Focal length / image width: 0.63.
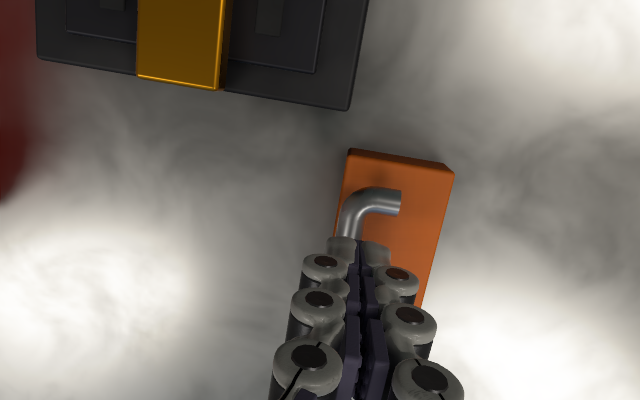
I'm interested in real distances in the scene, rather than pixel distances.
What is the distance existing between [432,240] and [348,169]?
0.052m

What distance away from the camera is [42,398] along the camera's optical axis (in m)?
0.271

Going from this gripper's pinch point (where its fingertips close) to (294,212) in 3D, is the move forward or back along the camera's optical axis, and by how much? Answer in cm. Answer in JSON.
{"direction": "forward", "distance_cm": 7.5}

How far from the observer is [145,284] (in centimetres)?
24.1

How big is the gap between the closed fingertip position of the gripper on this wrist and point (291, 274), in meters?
0.090

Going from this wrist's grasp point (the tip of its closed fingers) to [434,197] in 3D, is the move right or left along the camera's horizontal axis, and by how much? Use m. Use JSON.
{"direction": "right", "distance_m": 0.040}

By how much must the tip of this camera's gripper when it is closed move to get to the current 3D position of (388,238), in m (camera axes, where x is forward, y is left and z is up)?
(0.048, -0.020, 0.012)

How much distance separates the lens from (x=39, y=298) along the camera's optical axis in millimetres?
250

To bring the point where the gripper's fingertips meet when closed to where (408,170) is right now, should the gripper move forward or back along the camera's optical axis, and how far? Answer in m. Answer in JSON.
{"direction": "forward", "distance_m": 0.038}

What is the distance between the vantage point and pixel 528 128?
7.83 inches

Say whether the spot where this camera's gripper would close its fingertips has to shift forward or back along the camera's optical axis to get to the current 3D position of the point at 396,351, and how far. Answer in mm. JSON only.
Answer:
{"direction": "back", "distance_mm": 49}

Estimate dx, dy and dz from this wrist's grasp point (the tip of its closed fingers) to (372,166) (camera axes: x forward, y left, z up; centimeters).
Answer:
(3.9, -1.2, 4.6)

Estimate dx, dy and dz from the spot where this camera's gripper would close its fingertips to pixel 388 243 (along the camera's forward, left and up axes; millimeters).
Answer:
(49, -21, 10)

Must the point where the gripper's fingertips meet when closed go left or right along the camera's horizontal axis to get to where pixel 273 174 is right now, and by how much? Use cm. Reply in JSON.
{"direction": "left", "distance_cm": 3.7}

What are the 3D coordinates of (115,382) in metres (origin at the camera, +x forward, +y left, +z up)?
(0.262, 0.132, -0.118)

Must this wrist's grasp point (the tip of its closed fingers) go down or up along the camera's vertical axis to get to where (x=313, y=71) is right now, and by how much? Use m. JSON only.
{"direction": "up", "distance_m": 0.080}

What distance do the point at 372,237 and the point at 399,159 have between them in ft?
0.129

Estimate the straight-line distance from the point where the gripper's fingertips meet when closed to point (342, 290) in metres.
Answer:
0.029

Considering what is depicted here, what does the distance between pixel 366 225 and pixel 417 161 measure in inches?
1.56

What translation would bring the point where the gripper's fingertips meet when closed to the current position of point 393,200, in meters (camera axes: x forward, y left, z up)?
(0.022, -0.018, 0.030)
